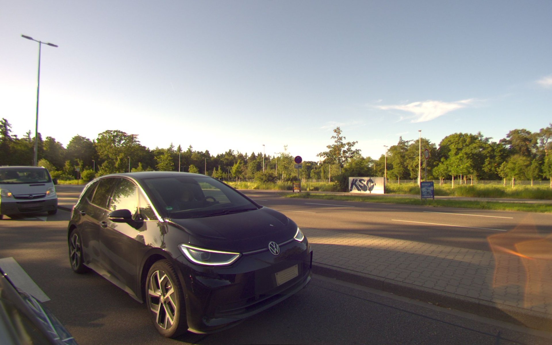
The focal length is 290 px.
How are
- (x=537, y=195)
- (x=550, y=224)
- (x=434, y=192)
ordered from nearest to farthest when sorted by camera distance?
(x=550, y=224) < (x=434, y=192) < (x=537, y=195)

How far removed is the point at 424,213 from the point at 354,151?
1833 centimetres

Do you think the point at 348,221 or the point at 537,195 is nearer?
the point at 348,221

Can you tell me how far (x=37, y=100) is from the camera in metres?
22.9

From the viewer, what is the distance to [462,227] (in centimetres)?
790

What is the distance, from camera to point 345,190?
27297 mm

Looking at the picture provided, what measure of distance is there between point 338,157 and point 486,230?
21697 mm

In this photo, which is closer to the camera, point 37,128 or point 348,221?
point 348,221

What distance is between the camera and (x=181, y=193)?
456cm

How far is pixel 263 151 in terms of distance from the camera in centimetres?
5927

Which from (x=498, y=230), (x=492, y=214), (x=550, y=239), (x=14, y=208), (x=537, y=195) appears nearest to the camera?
(x=550, y=239)

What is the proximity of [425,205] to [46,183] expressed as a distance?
17.5 metres

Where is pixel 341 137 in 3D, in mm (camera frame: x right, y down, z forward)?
(7126, -3337, 29144)

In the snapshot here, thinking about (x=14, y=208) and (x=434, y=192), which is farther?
(x=434, y=192)

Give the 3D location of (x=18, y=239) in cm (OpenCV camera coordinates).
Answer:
(-623, 163, 705)

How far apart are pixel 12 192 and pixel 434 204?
18563 mm

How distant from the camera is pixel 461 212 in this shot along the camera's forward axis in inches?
473

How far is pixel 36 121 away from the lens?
2292 centimetres

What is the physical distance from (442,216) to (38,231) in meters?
13.0

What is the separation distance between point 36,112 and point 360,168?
28.1 metres

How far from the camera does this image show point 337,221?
30.5 ft

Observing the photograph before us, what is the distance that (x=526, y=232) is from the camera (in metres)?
7.17

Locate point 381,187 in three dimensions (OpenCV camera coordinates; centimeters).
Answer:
(938, 133, 2445)
